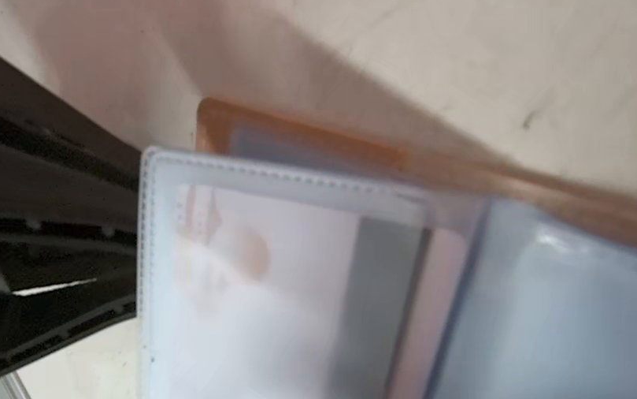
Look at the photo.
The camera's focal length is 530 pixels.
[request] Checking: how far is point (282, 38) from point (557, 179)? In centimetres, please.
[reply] Straight-line distance, point (282, 38) to point (557, 179): 6.1 centimetres.
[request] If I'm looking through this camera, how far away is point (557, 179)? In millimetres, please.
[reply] Seen from the camera, point (557, 179) lies at a depth of 94 millimetres.
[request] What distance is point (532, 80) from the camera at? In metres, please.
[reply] Point (532, 80) is at a depth of 0.094 metres.
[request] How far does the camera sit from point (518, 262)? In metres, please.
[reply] Point (518, 262) is at a depth of 0.096 metres.
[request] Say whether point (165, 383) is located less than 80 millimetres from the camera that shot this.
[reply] No.
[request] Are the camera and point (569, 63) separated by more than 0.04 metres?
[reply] Yes.
